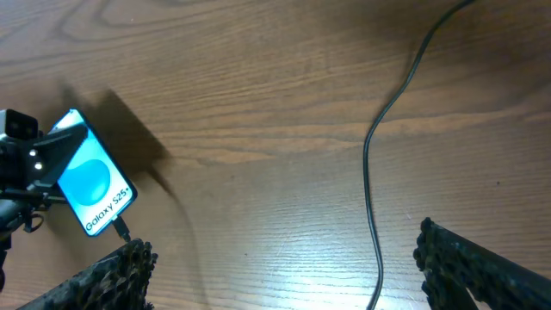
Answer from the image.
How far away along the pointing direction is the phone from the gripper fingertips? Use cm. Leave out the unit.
20.1

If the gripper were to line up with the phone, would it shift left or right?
left

